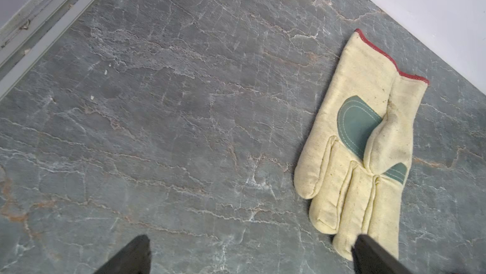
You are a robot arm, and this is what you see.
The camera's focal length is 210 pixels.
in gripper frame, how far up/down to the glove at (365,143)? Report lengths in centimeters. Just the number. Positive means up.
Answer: -4.1
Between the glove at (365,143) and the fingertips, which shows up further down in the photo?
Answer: the fingertips
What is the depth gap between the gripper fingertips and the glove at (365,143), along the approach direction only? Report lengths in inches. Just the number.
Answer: 5.9
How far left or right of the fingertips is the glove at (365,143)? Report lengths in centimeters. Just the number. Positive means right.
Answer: +13.7
